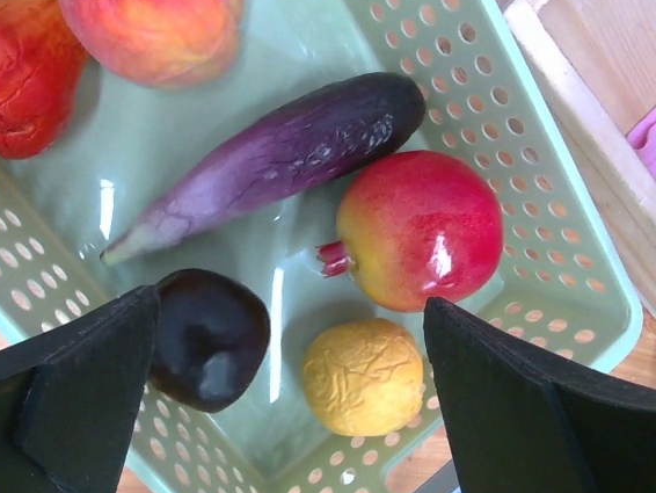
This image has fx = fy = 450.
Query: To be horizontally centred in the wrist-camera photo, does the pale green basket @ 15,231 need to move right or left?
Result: Right.
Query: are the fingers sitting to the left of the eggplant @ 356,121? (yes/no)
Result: Yes.
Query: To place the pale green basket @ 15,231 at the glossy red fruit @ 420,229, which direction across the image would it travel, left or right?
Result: Right.
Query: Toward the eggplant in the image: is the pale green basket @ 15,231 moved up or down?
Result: Up.
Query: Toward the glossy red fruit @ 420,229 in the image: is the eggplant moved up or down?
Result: Down.
